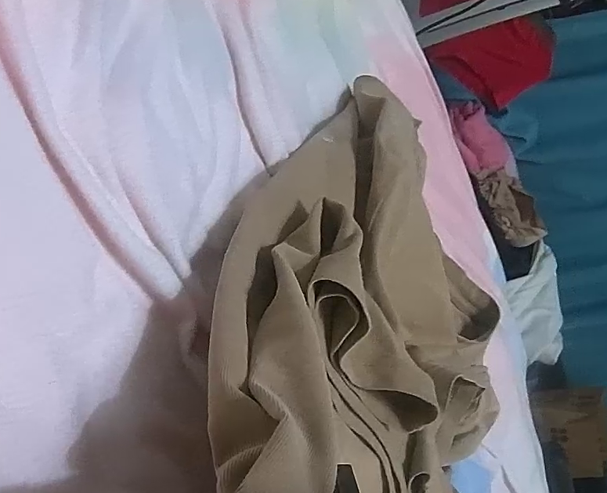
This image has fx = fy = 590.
Guess how far the point at <500, 195> is from the lens.
The depth is 1.42 metres.
Could you estimate how far the point at <289, 128> is from the camera?
Approximately 0.32 metres.
From this vantage point, how far off is the point at <48, 128>?
It's about 0.17 metres away.
how far away is the point at <598, 129> from the camera in this shot
1.53 metres, roughly.
Can you tell if the point at <458, 103> is closer to the camera than the point at <237, 179>?
nope
distance camera the point at <591, 256>
I'd say 1.72 metres.
Distance, the point at <458, 103> to the point at <591, 256>?
That's roughly 0.71 metres.
